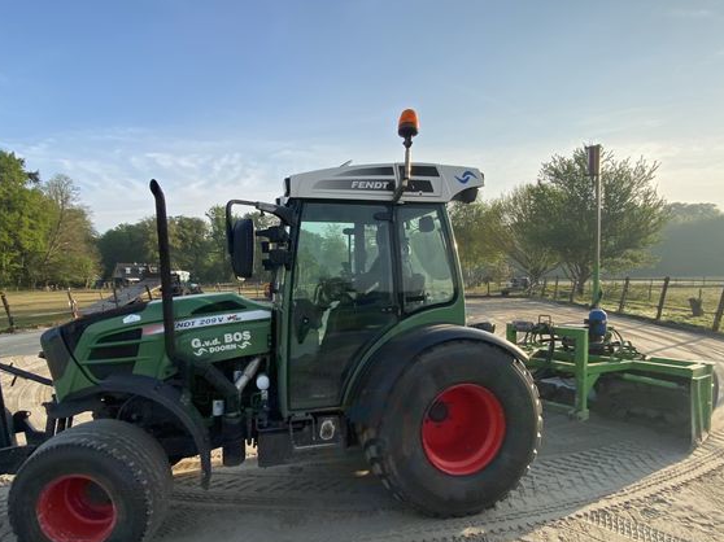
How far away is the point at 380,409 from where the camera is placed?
9.95ft

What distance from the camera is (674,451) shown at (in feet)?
13.9

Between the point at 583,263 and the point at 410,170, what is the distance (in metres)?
24.7

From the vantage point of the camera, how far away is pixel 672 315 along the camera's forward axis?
50.2ft

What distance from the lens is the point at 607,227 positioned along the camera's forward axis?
24171mm

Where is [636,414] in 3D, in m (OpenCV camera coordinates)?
(2.74, 1.45, 4.89)

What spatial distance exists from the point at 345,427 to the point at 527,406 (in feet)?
4.13

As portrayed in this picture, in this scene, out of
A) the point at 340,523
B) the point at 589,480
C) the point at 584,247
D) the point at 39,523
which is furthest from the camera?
the point at 584,247

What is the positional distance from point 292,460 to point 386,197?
1.91 meters

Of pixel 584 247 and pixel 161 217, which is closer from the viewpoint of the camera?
pixel 161 217

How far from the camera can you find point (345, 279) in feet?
11.0

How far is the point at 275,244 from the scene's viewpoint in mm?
3235

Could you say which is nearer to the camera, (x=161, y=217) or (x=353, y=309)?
(x=161, y=217)

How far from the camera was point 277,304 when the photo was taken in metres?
3.41

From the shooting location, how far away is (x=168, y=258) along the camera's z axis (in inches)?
110

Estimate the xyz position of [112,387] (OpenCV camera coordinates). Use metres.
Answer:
(-1.59, 0.74, 2.94)

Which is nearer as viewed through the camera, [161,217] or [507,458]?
[161,217]

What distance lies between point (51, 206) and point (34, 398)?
5100 cm

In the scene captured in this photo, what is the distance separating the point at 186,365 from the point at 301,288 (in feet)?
3.04

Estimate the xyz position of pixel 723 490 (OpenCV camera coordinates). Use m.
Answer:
(2.64, 1.62, 3.57)

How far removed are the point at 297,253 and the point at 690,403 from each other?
3817mm

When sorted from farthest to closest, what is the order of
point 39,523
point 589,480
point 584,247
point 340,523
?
1. point 584,247
2. point 589,480
3. point 340,523
4. point 39,523

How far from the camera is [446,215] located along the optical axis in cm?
359
